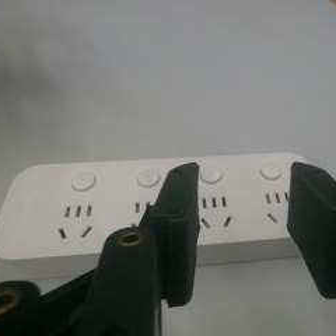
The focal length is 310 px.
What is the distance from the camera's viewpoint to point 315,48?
0.357 meters

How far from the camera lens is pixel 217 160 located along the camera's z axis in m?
0.215

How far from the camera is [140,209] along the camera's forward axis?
7.68 inches

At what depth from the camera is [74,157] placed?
0.267 m

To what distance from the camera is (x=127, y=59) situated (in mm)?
351

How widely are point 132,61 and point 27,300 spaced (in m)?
0.324

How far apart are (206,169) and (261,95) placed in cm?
14.1

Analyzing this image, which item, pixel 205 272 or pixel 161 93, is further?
pixel 161 93

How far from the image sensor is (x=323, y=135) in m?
0.268

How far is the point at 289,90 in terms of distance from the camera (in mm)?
309

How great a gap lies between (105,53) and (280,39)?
0.216 m

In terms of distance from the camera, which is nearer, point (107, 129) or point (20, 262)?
point (20, 262)

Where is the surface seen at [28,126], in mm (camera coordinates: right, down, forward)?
(-123, -37, 291)

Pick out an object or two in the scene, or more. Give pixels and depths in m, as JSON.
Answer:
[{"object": "strip", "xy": [125, 203], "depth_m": 0.199}]

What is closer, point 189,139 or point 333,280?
point 333,280

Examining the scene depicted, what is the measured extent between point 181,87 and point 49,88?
132 millimetres

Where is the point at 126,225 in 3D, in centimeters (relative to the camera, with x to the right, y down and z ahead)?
(-2.4, 3.5, 18.9)

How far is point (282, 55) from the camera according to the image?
34.9cm
